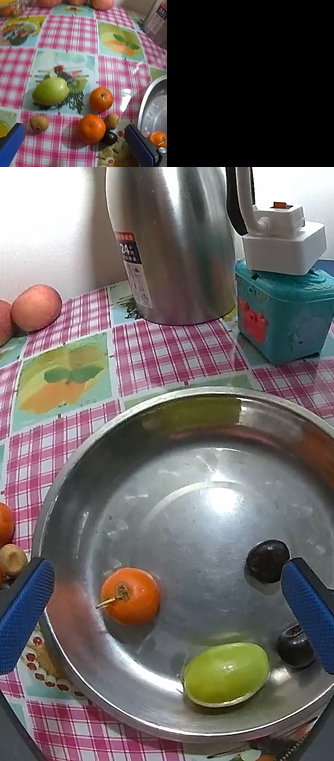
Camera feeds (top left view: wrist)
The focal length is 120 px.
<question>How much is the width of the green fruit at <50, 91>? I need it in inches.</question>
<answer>2.0 inches</answer>
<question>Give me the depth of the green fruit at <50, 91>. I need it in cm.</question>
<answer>16.2 centimetres</answer>
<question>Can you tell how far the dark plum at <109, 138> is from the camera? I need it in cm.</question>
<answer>15.4 centimetres</answer>
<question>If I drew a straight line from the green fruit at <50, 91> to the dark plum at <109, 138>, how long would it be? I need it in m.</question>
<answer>0.105 metres</answer>
